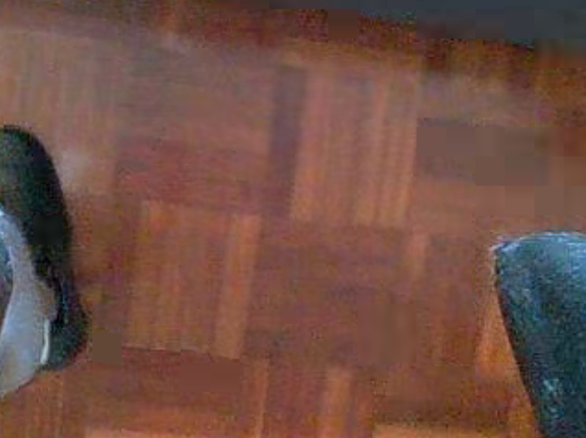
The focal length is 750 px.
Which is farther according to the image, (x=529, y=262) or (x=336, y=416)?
(x=336, y=416)

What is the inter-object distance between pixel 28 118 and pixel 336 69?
10.66 inches

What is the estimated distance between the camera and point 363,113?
66.4 centimetres

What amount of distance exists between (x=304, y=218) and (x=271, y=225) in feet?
0.10

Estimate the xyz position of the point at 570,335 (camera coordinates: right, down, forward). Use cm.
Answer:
(3.0, 1.3, 8.3)

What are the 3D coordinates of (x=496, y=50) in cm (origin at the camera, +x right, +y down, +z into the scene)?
(18.3, -15.3, 68.3)

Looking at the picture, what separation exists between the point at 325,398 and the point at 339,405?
0.66 inches

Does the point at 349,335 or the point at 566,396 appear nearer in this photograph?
the point at 566,396

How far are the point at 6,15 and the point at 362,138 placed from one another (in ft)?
1.06

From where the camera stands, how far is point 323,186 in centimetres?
66.5

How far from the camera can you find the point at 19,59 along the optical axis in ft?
1.99

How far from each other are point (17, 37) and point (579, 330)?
0.61 metres

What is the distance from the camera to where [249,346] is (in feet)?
2.22

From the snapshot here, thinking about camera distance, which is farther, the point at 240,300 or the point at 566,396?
the point at 240,300

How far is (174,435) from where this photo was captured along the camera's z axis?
0.68 meters

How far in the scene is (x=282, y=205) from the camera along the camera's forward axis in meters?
0.66

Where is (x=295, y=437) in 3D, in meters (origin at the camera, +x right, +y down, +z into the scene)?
(0.001, 0.205, 0.700)

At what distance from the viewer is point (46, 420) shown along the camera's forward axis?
655 millimetres

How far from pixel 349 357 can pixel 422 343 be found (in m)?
0.07

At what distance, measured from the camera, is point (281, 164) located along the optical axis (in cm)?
65.7

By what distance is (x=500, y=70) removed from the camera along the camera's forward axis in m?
0.68
